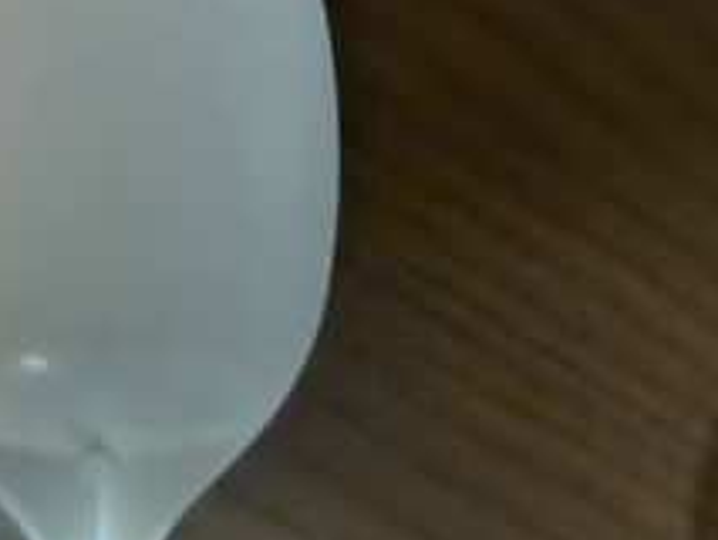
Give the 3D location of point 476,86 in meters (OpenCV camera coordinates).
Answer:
(0.009, -0.014, 0.090)

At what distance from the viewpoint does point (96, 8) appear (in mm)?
81

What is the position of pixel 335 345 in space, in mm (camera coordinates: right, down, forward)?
(-2, 7, 96)

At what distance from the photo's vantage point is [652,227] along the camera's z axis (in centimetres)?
9.8

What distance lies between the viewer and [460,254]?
0.312ft

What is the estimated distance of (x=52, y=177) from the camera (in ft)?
0.279

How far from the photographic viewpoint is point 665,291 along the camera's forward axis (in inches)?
3.96

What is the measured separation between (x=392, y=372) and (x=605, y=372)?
19 mm

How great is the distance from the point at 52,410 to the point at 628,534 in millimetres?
58

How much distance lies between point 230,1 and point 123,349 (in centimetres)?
3.0

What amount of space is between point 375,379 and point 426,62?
28 mm

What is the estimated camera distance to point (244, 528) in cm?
10.2

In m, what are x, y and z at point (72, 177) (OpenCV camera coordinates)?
(-0.023, -0.007, 0.085)

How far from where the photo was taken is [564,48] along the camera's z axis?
90 mm

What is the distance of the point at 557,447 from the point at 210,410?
33mm

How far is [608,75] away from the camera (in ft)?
0.301

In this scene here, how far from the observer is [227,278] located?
0.091m

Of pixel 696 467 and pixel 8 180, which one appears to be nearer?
pixel 8 180

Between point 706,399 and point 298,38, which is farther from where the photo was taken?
point 706,399

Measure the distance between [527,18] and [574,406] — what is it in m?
0.035
